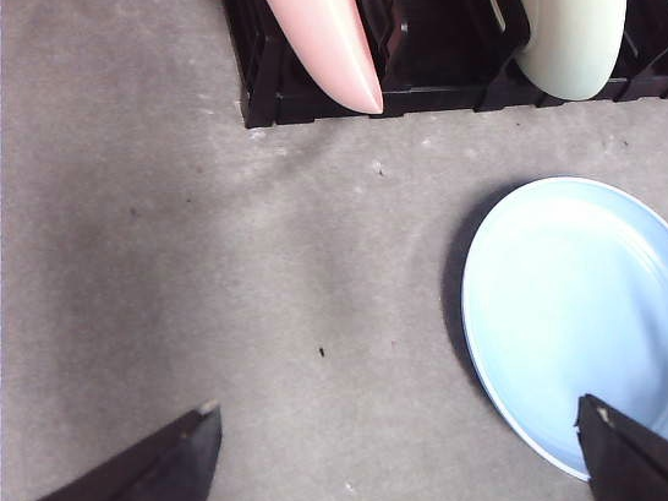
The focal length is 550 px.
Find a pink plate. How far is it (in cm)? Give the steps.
Position in the image: (326, 43)
Edge pixels: (299, 60), (363, 28)
Size in pixels = √((363 − 299)² + (60 − 28)²) = 72 px
Physical size ≈ 3.2 cm
Distance from the camera = focal length × physical size / size in pixels = 550 × 3.2 / 72 = 24.4 cm
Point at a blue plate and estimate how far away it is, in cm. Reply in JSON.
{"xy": [592, 317], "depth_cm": 38.8}
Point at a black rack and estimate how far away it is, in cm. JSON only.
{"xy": [442, 91], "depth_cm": 36.7}
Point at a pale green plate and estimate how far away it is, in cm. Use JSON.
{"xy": [570, 36], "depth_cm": 29.2}
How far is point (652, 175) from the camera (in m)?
0.449
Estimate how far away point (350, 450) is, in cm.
30.2
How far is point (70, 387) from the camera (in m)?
0.262
